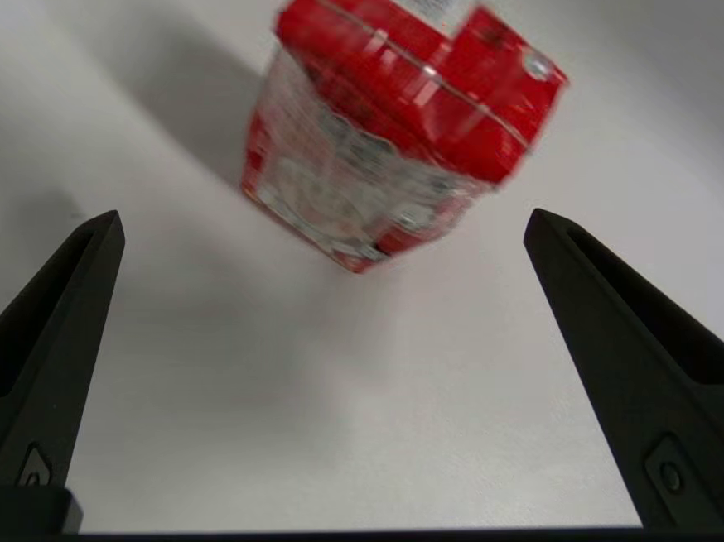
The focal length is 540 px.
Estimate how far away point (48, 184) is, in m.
0.17
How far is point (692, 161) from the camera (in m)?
0.19
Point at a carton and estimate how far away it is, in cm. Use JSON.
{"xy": [395, 112], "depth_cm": 8.7}
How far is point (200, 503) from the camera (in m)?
0.15
